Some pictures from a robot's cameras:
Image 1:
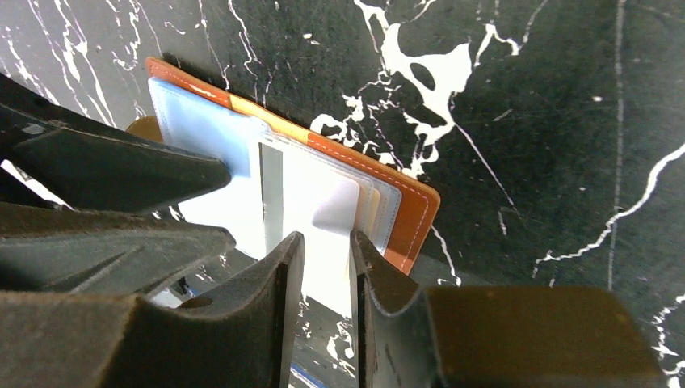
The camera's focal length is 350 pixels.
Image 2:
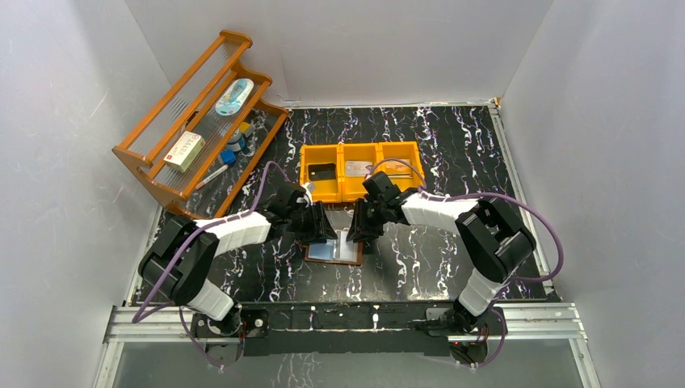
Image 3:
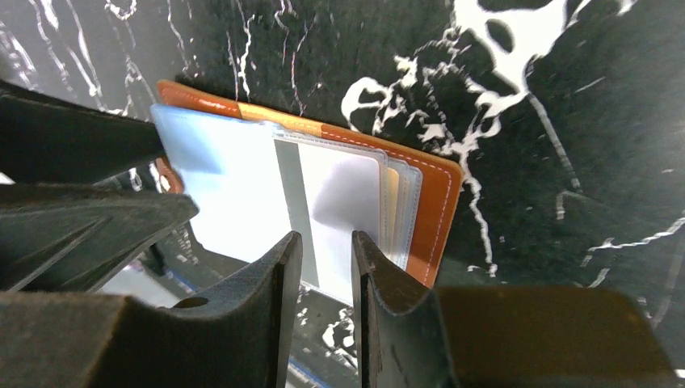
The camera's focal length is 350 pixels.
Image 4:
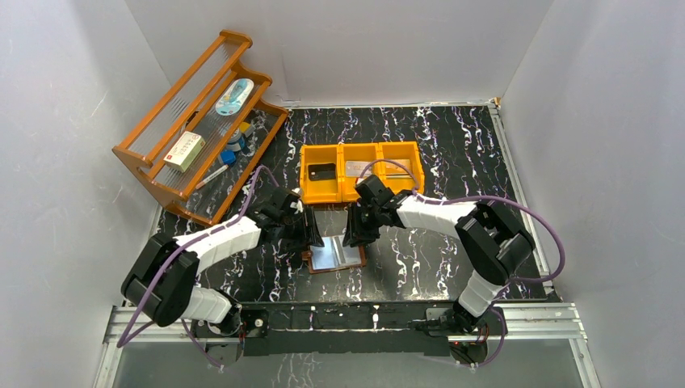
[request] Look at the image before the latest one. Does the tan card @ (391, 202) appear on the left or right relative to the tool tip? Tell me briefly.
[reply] The tan card @ (391, 202)? right.
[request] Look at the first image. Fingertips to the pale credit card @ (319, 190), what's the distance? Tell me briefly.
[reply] That's about 0.022 meters.
